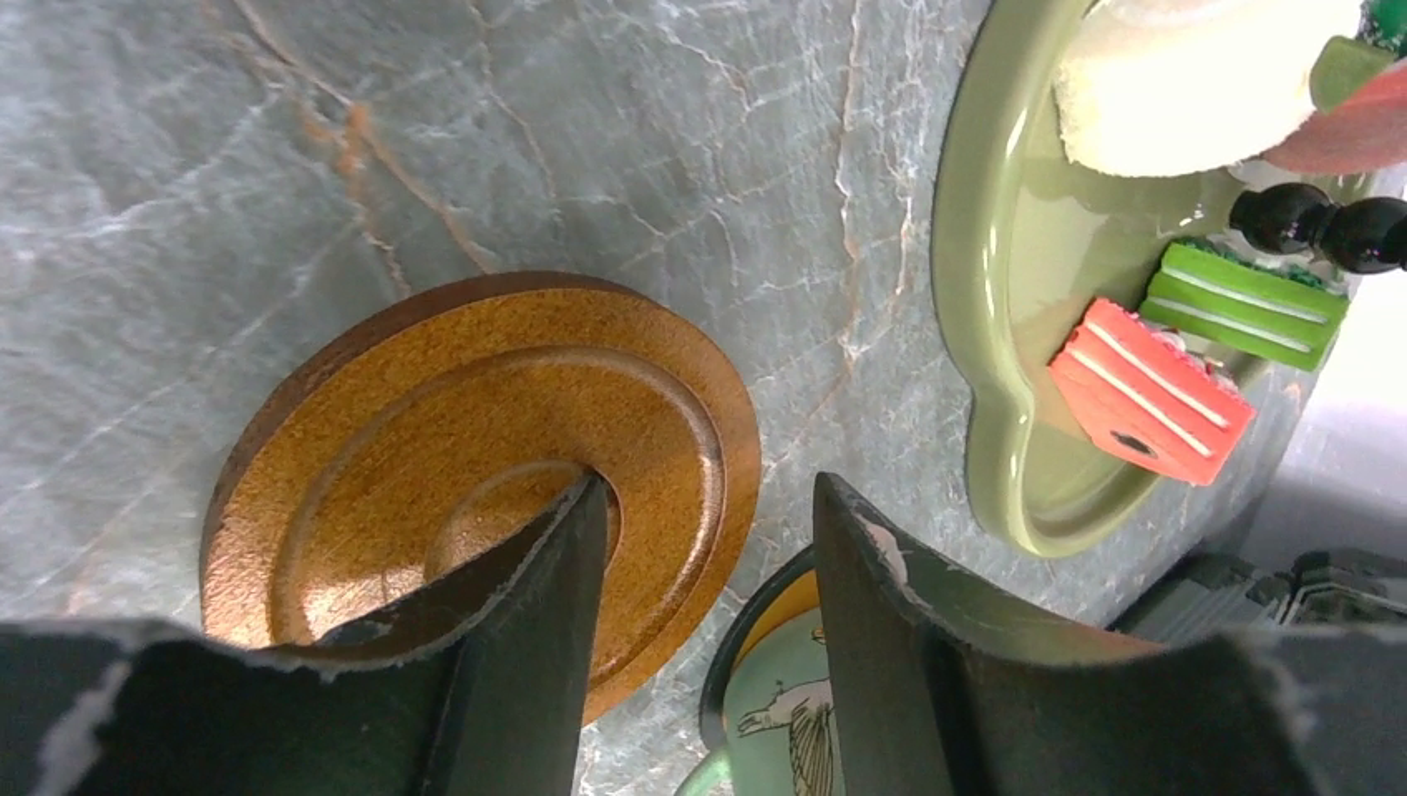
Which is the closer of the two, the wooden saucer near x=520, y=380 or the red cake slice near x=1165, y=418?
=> It looks like the wooden saucer is nearer.
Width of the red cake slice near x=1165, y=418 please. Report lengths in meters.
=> Around 0.046 meters across.
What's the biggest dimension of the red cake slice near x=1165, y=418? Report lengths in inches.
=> Roughly 2.8 inches.
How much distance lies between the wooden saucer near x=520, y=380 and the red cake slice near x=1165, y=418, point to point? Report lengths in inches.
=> Approximately 8.8 inches.
